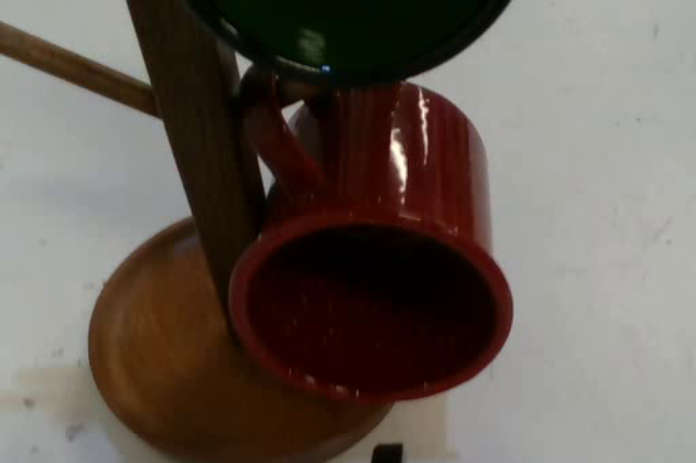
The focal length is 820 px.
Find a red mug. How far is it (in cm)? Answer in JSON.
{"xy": [370, 293], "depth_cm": 35.5}
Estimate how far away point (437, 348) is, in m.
0.328
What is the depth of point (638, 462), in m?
0.353
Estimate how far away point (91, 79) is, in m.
0.264
